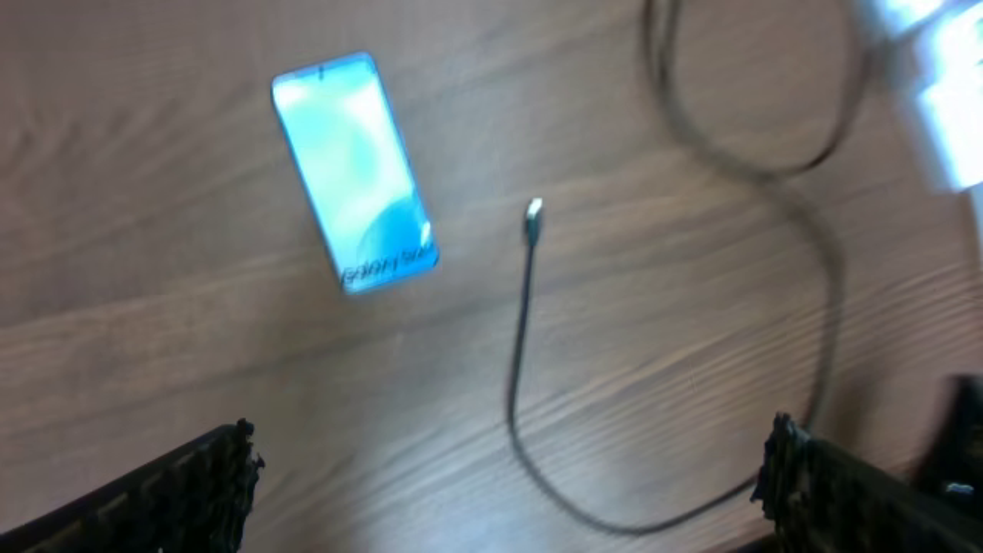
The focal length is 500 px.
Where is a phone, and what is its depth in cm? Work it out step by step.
Position in the image: (329, 94)
Endpoints: (318, 65), (394, 281)
Apparent size = sqrt((394 - 318)^2 + (281 - 65)^2) = 229 px
Real size ≈ 16.0 cm
Depth = focal length * real size / apparent size = 500 * 16.0 / 229 = 34.9 cm
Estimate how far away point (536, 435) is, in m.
0.416
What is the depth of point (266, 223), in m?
0.359
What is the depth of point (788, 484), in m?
0.087
